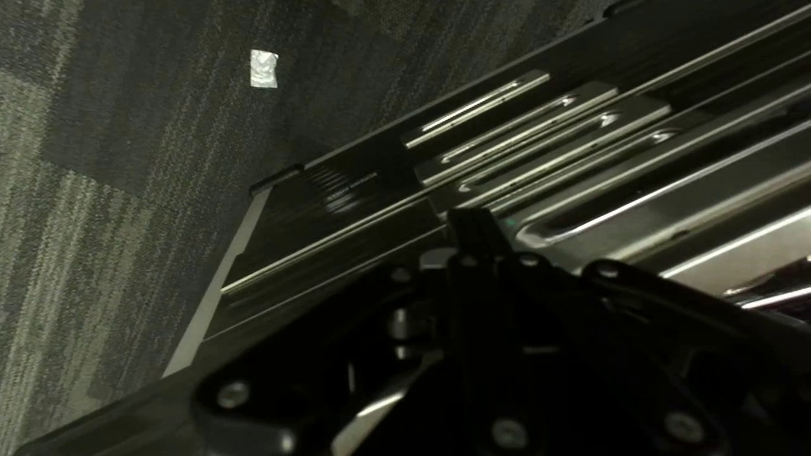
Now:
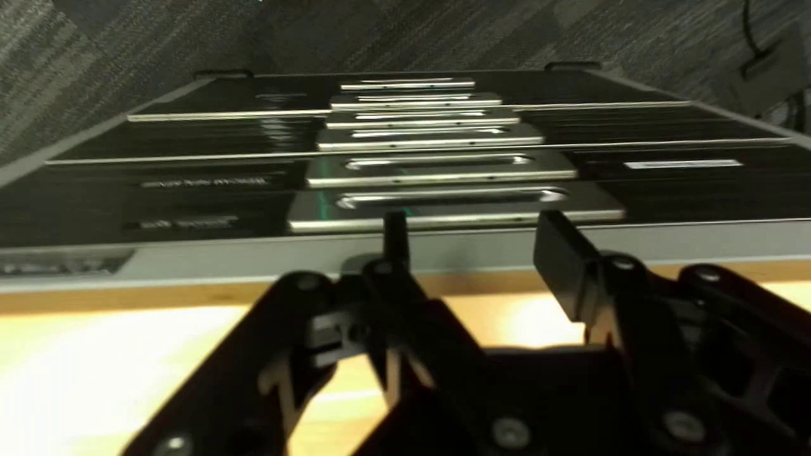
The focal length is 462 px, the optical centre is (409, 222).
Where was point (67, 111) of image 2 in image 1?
[148, 271]
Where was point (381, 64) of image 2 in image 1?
[417, 92]
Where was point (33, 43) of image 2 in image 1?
[93, 224]
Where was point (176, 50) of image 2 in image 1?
[219, 172]
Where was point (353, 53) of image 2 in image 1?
[385, 94]
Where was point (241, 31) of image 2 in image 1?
[270, 125]
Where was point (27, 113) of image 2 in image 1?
[115, 288]
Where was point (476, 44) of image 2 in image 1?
[507, 24]
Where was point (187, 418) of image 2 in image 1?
on the gripper
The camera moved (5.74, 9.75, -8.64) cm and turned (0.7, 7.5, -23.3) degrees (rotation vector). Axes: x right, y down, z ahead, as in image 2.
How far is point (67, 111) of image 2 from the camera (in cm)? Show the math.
Match in image 1: (148, 271)
Lens distortion: small
Corrected for the turn = (148, 271) rotated by (-0.7, -7.5, 23.3) degrees = (64, 151)
Shift in y = 151 - 111 = 40 px
Pixels from centre = 151 - 222 = -71 px
Depth = (focal length · move down - pixels from centre · move ahead) / shift = (462 · 9.75 - (-71) · (-8.64)) / 40 = (4504.5 - 613.44) / 40 = 3891.06 / 40 = 97.3 cm
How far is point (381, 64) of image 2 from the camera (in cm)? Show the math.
Match in image 1: (417, 92)
Lens distortion: small
Corrected for the turn = (417, 92) rotated by (-0.7, -7.5, 23.3) degrees = (408, 100)
Shift in y = 100 - 64 = 36 px
Pixels from centre = 100 - 222 = -122 px
Depth = (focal length · move down - pixels from centre · move ahead) / shift = (462 · 9.75 - (-122) · (-8.64)) / 36 = (4504.5 - 1054.08) / 36 = 3450.42 / 36 = 95.8 cm
